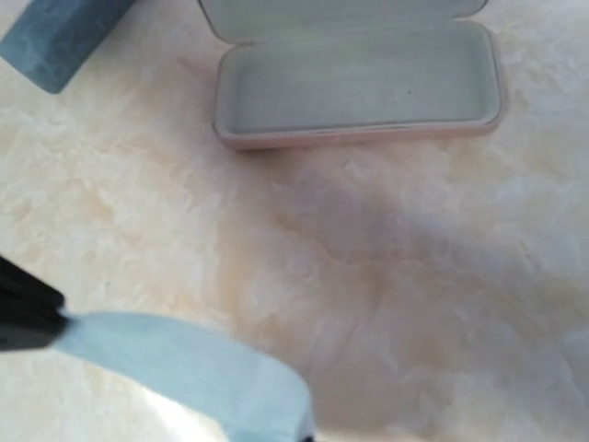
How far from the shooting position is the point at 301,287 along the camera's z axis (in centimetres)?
24.5

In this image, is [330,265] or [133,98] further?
[133,98]

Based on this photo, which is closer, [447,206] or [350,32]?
[447,206]

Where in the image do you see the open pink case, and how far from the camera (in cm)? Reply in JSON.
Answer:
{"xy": [359, 87], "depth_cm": 26.6}

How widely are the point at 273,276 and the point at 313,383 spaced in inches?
2.35

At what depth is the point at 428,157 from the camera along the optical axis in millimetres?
247

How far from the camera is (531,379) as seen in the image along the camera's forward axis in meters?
0.203

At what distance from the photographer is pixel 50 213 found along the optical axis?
0.304 metres

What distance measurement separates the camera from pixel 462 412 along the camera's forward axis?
0.207 meters

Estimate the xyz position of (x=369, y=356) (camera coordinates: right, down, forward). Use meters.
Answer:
(0.039, 0.067, 0.226)

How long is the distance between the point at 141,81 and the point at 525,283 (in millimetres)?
275

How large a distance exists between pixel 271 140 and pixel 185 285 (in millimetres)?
96

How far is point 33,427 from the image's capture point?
26.2 centimetres

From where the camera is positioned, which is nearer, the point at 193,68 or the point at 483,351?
the point at 483,351

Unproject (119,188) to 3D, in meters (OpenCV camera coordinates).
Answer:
(-0.111, -0.021, 0.293)

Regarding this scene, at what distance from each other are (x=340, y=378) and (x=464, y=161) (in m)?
0.131

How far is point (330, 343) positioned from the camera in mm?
232

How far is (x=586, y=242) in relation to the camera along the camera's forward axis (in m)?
0.213
